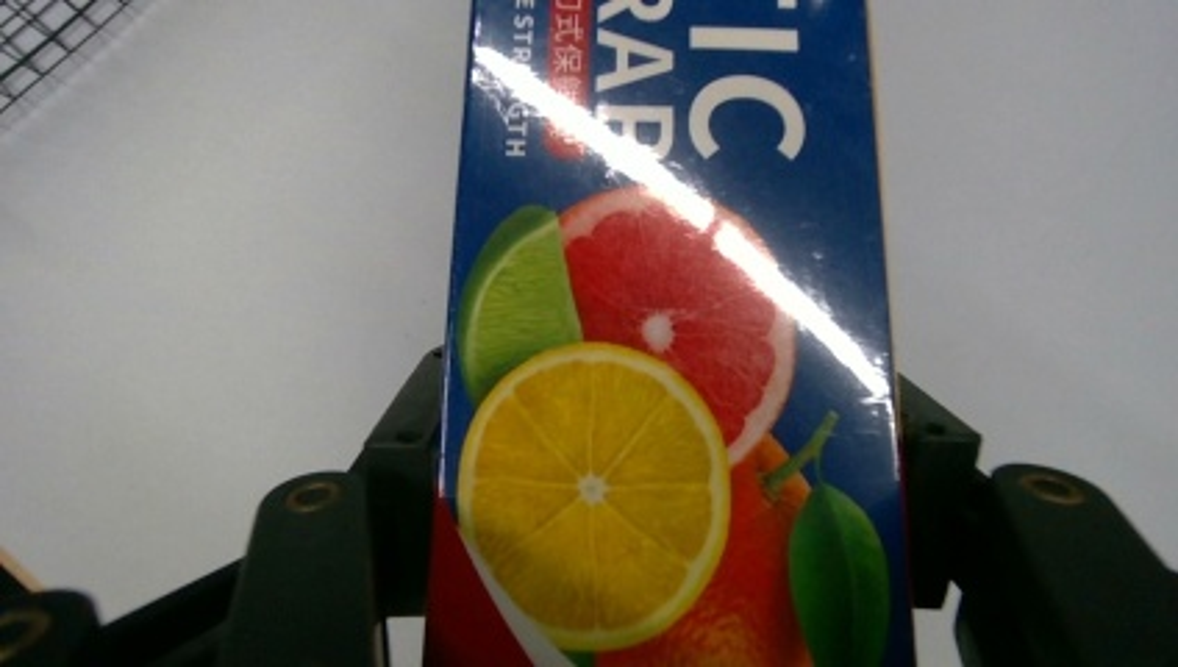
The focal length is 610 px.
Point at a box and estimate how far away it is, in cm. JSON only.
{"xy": [668, 529], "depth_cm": 6.8}
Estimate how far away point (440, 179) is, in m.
0.227
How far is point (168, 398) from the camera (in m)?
0.210
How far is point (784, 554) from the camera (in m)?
0.068
